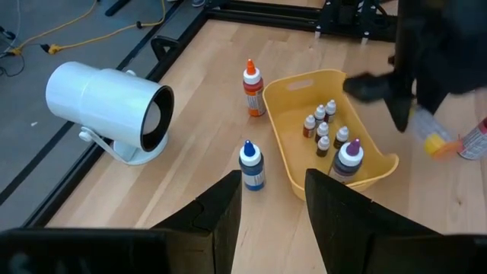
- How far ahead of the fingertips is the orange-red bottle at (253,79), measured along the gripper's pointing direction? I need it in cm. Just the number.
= 31.9
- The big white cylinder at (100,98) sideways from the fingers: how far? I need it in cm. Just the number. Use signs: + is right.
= -20.9
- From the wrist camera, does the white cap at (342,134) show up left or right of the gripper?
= right
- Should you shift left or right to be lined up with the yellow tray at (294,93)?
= right
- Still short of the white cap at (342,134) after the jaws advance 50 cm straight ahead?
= no
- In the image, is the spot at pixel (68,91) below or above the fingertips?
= above
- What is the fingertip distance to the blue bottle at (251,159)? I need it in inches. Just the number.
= 8.3
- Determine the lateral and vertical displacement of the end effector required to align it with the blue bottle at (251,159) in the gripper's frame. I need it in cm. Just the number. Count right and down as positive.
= [-0.4, 7.8]
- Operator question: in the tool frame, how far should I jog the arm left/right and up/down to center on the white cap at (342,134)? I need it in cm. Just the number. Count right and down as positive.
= [14.2, 6.9]
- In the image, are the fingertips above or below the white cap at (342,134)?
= below
